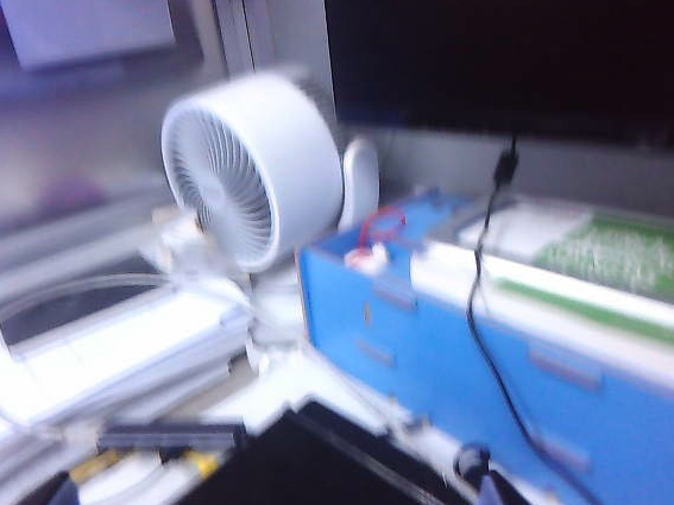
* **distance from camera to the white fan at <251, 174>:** 56.9 centimetres
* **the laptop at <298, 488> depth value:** 34.6 centimetres
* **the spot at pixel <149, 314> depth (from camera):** 56.9 centimetres
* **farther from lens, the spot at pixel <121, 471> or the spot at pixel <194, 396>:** the spot at pixel <194, 396>
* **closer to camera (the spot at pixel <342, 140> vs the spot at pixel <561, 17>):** the spot at pixel <561, 17>
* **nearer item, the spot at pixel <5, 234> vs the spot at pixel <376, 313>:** the spot at pixel <376, 313>
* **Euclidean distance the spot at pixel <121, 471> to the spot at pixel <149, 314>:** 19.1 centimetres
